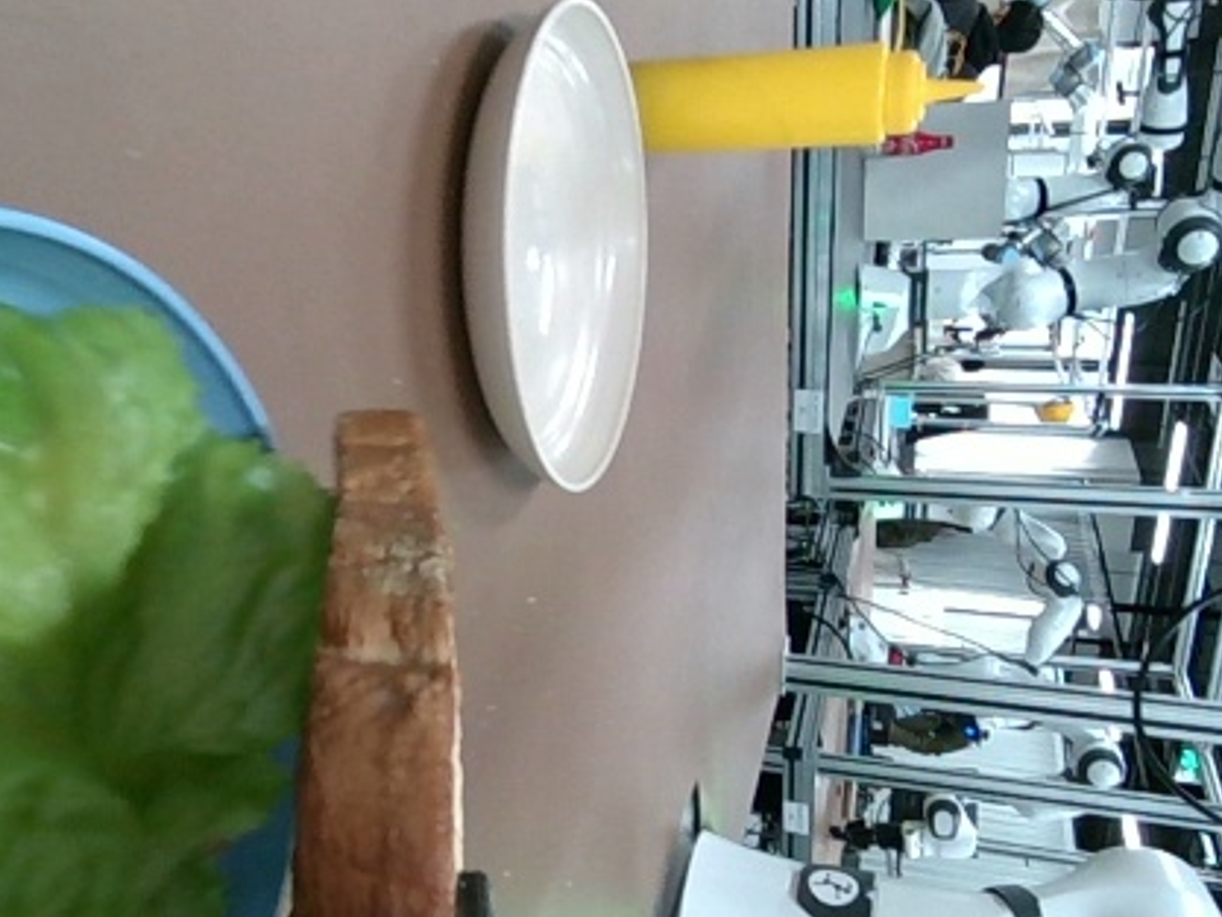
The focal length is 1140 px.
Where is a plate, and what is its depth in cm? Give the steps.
Pixel: (555, 215)
Edge pixels: (555, 7), (555, 481)
Size in the image = 481 - 7 = 474 px
Actual size ~ 19.0 cm
Depth = focal length * actual size / size in the image = 1140 * 19.0 / 474 = 45.7 cm
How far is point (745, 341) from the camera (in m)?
1.10
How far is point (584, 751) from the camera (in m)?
0.64
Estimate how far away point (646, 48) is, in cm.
67.4
